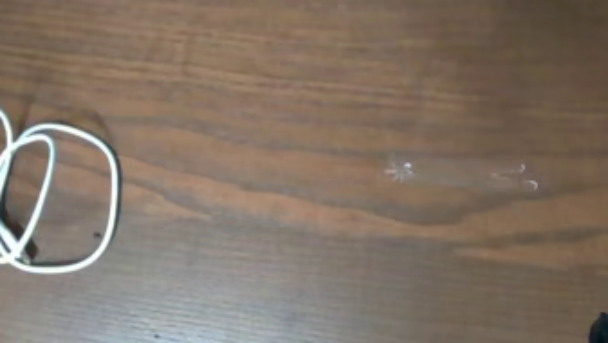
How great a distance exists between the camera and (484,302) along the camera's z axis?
1.076 ft

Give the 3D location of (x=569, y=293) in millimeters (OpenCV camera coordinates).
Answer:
(145, 67, 325)

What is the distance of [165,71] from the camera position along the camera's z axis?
35.5 cm

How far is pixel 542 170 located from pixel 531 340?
9.4 centimetres

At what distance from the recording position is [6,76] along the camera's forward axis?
1.192ft

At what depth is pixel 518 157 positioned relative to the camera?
13.15 inches

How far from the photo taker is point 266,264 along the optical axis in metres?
0.340

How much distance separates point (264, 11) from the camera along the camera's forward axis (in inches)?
13.92

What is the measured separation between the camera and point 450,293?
0.330 metres

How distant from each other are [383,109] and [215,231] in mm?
121

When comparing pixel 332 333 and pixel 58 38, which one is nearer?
pixel 332 333

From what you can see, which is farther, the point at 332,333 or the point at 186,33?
the point at 186,33

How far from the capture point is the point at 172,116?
35.2 cm

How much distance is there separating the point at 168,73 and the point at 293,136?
86 millimetres

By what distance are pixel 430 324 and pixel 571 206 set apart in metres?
0.101

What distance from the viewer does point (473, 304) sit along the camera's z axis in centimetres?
32.8

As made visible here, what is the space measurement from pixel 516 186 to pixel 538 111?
0.146 ft

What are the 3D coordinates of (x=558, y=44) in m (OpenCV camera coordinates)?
(0.143, -0.071, 0.338)

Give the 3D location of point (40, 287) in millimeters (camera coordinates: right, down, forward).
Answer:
(-162, 72, 349)
